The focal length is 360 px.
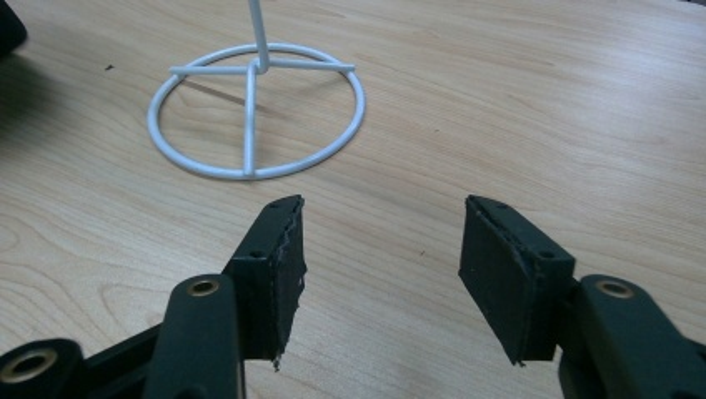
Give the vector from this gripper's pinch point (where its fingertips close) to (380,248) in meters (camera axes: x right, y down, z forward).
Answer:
(0.004, 0.017, 0.058)

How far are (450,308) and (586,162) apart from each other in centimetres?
13.1

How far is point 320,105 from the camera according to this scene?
0.24m

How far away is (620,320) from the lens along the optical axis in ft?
0.19

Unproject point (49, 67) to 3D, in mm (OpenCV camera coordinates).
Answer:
(-218, -95, 258)

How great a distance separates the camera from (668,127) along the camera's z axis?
232mm

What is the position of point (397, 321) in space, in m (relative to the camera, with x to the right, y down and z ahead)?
(0.018, 0.051, 0.149)

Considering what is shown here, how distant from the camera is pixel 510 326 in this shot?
79 mm

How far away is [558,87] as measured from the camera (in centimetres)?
25.8

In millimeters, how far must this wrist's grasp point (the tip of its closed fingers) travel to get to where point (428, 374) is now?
68

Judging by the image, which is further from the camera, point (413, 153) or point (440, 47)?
point (440, 47)

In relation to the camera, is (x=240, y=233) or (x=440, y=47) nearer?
(x=240, y=233)

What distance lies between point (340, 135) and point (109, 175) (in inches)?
5.10

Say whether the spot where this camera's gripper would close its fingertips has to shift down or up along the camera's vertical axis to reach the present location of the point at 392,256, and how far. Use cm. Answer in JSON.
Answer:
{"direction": "down", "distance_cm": 2.0}

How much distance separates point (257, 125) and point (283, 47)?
0.09m

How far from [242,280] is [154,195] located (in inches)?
5.61

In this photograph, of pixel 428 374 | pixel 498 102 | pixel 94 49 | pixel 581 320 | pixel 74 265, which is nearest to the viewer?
pixel 581 320

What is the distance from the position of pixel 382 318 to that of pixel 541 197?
0.11 m

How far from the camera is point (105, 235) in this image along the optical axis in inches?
6.75

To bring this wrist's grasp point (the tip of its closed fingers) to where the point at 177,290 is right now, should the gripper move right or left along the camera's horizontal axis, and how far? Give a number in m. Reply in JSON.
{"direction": "left", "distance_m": 0.041}

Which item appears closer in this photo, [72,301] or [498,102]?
[72,301]

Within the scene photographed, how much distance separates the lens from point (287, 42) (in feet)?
0.94

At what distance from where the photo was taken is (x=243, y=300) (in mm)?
72

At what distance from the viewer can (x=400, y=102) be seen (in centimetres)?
24.1

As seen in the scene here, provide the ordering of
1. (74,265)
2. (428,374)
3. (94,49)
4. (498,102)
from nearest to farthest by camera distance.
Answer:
(428,374), (74,265), (498,102), (94,49)

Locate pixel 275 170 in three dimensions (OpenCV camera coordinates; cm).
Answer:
(-4.1, -1.5, 19.5)

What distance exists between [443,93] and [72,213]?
228mm
